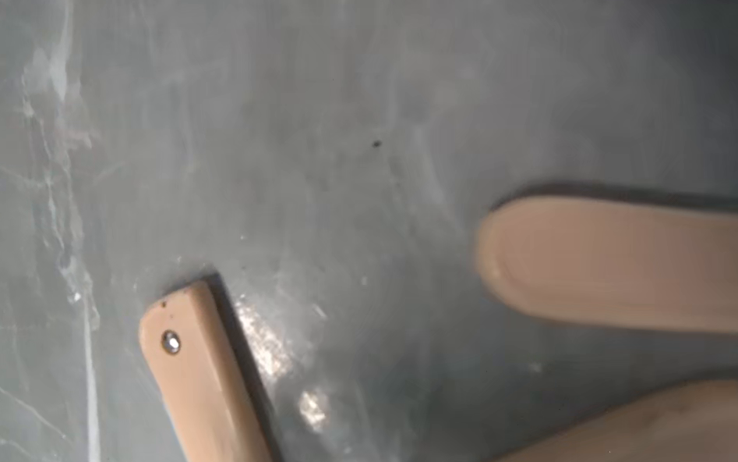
How far into the scene is pixel x=711, y=199, counting from the camera in millimetres? Digits only.
=> 114
Does pixel x=707, y=339 fall at a range of less than 200 millimeters from the camera? Return a boolean.
=> True
Checking: how far is pixel x=366, y=90 from my camera right now in millimetres? Digits only.
=> 121
In this picture, how far from the camera is pixel x=658, y=328 in millimetres? Digits only.
=> 116
Determine the distance from pixel x=366, y=90 to pixel x=432, y=314. Answer in millimetres. Digits only.
=> 48
Guess how far pixel x=432, y=314 is from the lens. Answer in millimetres. Digits only.
=> 120
what is distance of pixel x=90, y=303 to the camera
Answer in millimetres. Digits only.
=> 131
